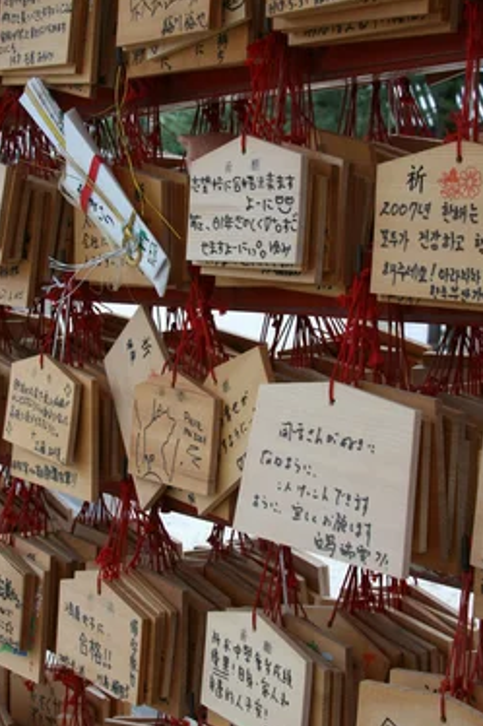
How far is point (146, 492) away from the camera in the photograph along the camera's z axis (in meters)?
1.36

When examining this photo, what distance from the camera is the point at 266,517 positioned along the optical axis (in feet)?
3.71

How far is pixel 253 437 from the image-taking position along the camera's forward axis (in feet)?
3.74

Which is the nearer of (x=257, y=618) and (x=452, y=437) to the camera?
(x=452, y=437)

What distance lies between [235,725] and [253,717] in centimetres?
5

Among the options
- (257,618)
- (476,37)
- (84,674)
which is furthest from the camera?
(84,674)

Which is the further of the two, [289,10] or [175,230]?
[175,230]

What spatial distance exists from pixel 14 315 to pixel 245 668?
0.87m

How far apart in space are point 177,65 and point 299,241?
0.34 m

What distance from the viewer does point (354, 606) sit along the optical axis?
1278 mm

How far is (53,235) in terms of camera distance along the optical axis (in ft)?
4.97

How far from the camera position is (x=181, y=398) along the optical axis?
129 centimetres

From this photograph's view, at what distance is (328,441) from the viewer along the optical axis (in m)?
1.07

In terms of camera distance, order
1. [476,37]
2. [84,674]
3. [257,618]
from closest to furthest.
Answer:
1. [476,37]
2. [257,618]
3. [84,674]

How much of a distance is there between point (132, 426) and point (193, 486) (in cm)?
12

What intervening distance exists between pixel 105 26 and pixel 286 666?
2.69 feet

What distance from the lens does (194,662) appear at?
143cm

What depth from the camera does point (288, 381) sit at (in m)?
1.20

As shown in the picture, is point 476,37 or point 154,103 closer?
point 476,37

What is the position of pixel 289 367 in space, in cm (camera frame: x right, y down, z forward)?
(5, 1, 122)

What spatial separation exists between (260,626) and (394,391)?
0.34 meters

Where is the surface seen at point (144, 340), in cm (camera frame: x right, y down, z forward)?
(-12, -3, 136)

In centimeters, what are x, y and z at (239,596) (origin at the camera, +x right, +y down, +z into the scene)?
(0, 30, 144)
